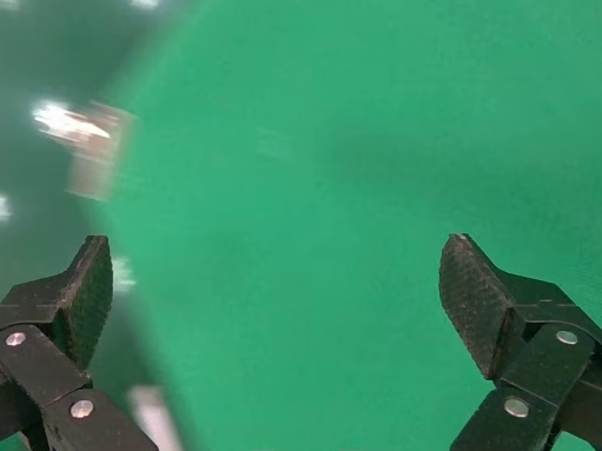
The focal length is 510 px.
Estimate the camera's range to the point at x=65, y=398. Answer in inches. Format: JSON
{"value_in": 3.3}

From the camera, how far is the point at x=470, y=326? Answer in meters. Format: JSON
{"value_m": 0.143}

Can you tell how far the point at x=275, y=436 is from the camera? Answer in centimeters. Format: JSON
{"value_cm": 27.8}

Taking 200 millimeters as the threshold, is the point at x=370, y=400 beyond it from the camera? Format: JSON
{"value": true}

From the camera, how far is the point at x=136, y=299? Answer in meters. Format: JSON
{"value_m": 0.327}

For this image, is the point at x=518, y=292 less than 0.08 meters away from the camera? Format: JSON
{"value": false}

